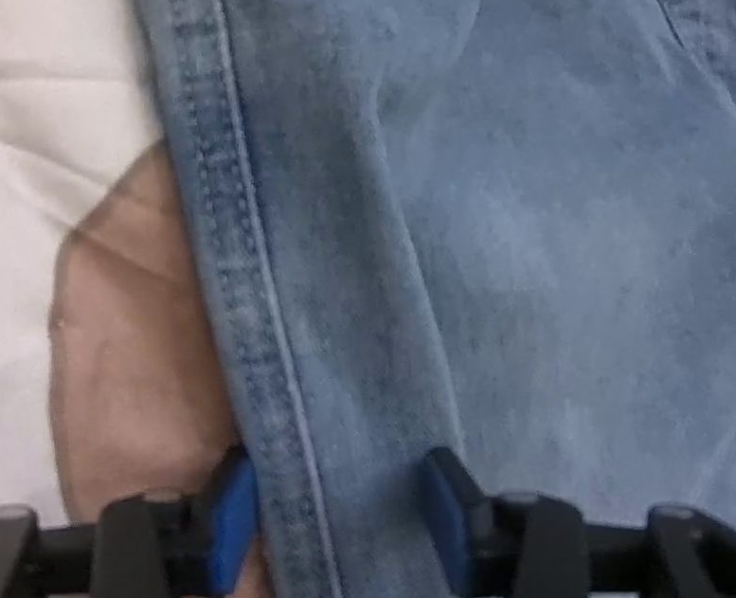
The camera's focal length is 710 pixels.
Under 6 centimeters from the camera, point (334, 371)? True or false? false
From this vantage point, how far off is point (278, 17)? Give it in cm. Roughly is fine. ~14 centimeters
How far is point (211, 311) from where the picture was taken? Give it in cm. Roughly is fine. ~14 centimeters
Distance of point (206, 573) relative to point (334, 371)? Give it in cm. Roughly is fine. ~6 centimeters
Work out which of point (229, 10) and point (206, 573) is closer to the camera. point (206, 573)
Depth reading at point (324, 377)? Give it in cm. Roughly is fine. ~14 centimeters
